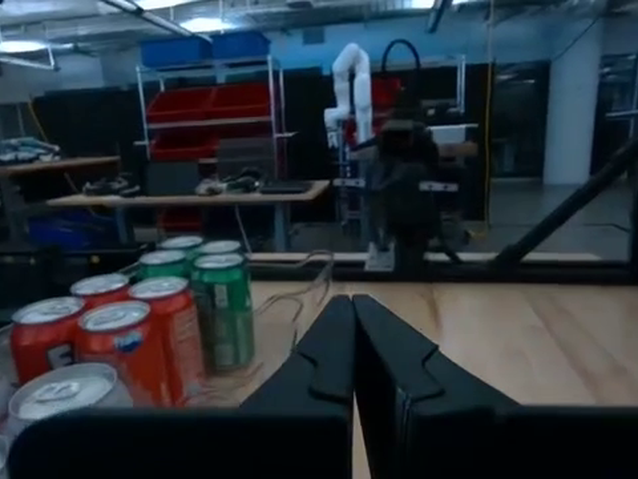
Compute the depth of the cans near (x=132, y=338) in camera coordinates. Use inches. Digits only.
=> 12.9
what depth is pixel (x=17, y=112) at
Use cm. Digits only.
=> 430.4
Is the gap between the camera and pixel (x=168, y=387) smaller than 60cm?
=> Yes.
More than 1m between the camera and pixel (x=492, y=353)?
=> No.
